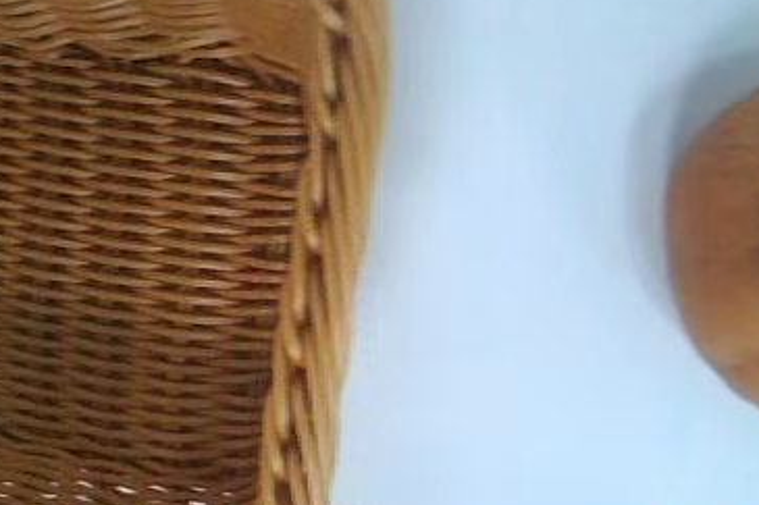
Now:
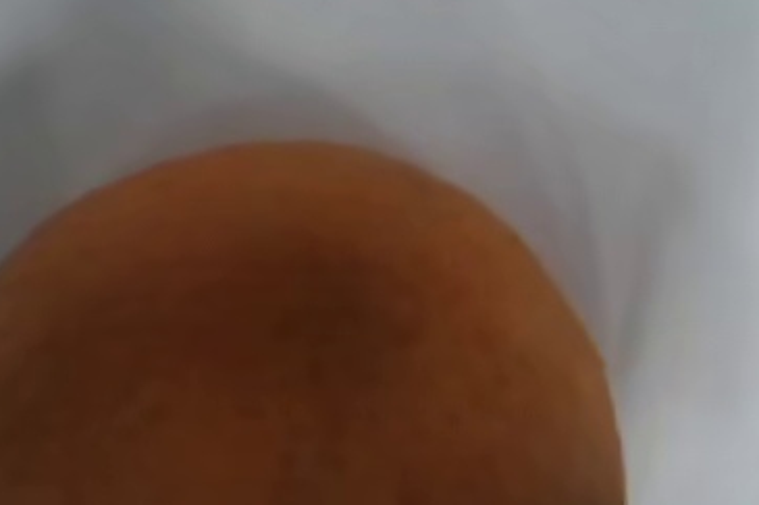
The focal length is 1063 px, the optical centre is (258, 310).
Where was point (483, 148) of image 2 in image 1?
out of view
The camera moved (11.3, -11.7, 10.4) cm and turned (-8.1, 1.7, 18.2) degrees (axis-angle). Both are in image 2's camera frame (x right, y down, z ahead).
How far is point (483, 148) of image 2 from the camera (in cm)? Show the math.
In image 1: out of view, so can't triangulate
Depth by eye ~ 13.8 cm
